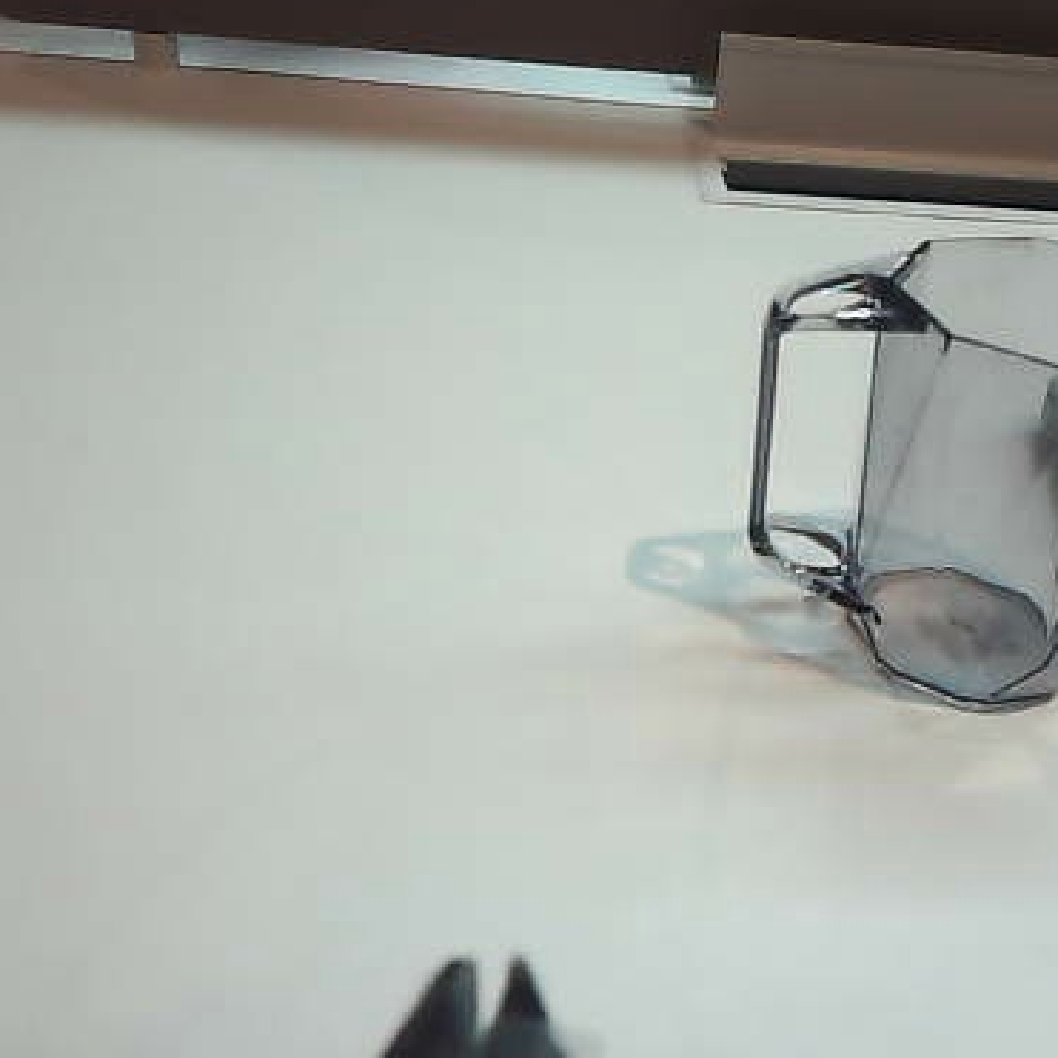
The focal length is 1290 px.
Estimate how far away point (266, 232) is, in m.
0.557
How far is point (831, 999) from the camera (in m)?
0.259
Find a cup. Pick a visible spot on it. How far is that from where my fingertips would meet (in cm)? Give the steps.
Where the fingertips would meet: pixel (487, 1010), depth ≈ 9.5 cm
Cup: pixel (1042, 372), depth ≈ 27.6 cm
Ahead = object depth − fingertip depth = 27.6 − 9.5 = 18.1 cm
Right of the fingertips ≈ 10.0 cm
Down from the fingertips ≈ -6.3 cm
Distance = √(ahead² + right² + down²) = √(18.1² + 10.0² + (-6.3)²) = 21.6 cm
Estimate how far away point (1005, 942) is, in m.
0.274
